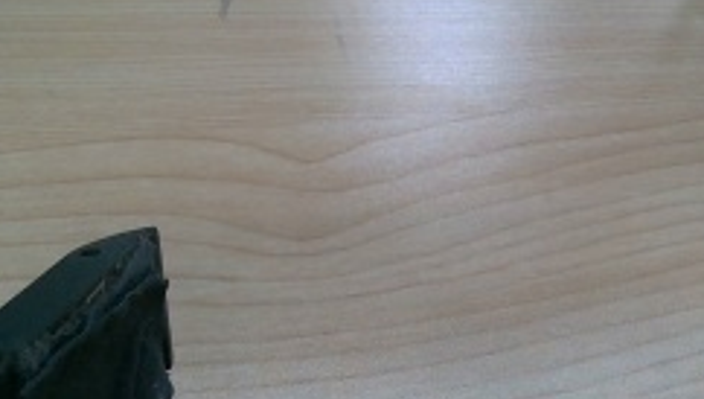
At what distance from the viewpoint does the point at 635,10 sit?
21.6cm

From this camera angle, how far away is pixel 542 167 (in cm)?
16.3

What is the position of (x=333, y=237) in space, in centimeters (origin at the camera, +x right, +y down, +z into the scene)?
(-0.4, 0.9, 14.5)

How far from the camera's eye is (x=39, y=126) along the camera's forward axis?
169mm

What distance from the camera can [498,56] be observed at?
195 millimetres

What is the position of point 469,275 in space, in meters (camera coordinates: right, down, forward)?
(0.026, 0.017, 0.138)

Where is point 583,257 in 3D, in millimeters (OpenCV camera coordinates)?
(53, 13, 142)

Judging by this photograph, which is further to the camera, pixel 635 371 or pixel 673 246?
pixel 673 246

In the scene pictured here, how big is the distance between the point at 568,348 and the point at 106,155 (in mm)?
119

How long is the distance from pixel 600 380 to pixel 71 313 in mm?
99

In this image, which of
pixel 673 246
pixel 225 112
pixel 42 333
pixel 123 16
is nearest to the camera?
pixel 42 333

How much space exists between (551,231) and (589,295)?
0.019 metres

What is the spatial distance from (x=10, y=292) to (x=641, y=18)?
203 mm

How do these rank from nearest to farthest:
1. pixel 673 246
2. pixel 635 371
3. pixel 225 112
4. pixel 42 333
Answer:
pixel 42 333 < pixel 635 371 < pixel 673 246 < pixel 225 112

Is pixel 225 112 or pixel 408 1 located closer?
pixel 225 112

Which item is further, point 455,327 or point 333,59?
point 333,59

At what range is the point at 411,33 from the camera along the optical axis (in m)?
0.202

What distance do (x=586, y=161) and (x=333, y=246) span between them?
0.072m

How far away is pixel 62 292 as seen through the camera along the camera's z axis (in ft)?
0.239

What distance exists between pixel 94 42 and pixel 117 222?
0.241 feet

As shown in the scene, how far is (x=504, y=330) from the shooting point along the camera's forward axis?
0.129 m

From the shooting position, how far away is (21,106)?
0.174 m

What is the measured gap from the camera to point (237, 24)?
0.203 meters
